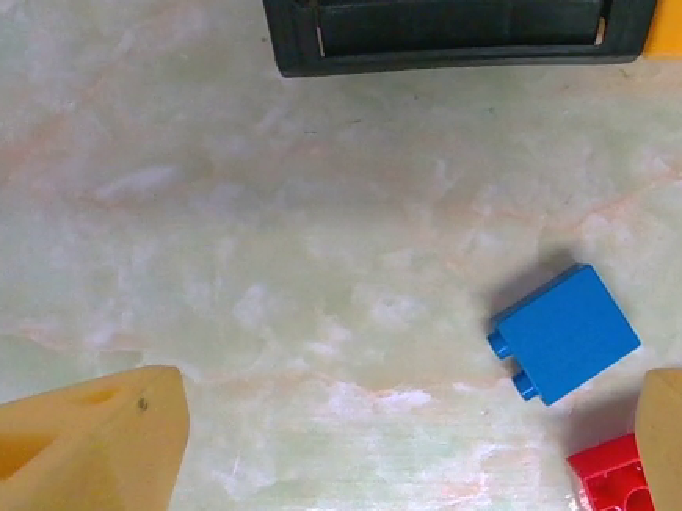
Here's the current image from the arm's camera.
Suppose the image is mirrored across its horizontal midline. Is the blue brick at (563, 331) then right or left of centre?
right

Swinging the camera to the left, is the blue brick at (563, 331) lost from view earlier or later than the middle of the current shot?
earlier

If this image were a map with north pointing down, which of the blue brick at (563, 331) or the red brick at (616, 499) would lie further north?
the red brick

